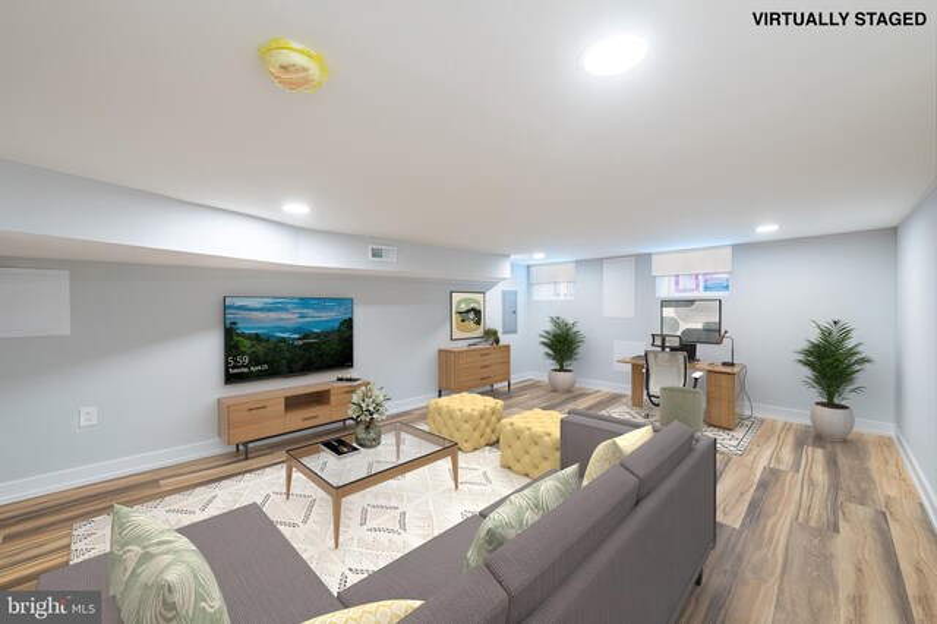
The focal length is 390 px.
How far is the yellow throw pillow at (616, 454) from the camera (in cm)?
189.7
